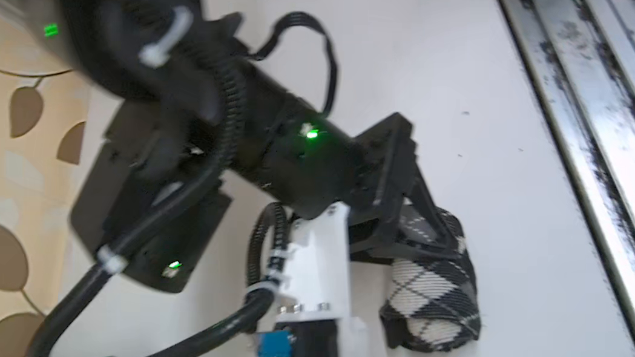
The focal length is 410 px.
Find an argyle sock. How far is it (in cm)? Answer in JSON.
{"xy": [430, 287], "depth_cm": 26.0}
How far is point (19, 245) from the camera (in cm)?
65.9
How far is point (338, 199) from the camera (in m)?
0.235
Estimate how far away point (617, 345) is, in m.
0.242
